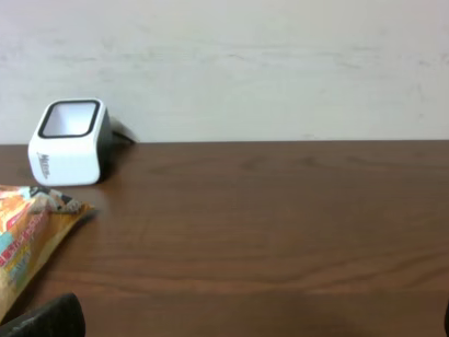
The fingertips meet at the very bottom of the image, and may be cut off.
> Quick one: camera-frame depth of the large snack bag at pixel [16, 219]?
About 32.5 cm.
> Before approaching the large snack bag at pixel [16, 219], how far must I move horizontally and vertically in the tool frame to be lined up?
Move 22.4 cm to the left and 8.4 cm down.
